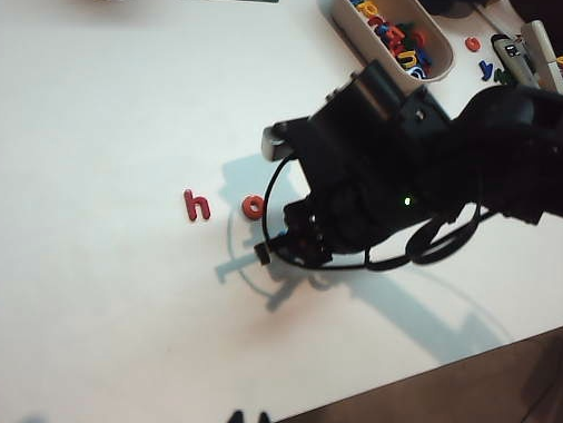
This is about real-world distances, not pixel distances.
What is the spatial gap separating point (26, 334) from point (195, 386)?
5.49 inches

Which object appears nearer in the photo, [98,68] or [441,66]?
[98,68]

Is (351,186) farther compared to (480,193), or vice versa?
(351,186)

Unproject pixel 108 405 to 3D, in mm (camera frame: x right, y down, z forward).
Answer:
(-137, 154, 401)

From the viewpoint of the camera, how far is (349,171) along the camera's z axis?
34.6cm

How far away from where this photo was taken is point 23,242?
428 millimetres

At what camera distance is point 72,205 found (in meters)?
0.454

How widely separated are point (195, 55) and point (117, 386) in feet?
1.164

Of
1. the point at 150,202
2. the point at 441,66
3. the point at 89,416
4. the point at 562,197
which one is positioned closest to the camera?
the point at 562,197

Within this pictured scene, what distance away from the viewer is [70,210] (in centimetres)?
45.2

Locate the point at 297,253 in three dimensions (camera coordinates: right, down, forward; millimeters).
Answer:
(13, 35, 420)

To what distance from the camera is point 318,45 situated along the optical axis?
0.647 meters

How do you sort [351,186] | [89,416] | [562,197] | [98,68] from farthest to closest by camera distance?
[98,68] → [89,416] → [351,186] → [562,197]

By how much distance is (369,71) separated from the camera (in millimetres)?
328

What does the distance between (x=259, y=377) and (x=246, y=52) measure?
1.199ft

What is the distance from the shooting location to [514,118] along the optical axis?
28.0cm

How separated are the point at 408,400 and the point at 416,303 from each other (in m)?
0.850

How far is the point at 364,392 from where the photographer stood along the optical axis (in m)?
0.482

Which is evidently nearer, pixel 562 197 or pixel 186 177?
pixel 562 197

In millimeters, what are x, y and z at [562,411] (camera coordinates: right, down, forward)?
(821, 584, 1439)

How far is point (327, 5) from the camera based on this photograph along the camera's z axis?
2.241 feet

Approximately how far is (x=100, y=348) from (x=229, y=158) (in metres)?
0.224

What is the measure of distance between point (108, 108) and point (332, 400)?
353 millimetres
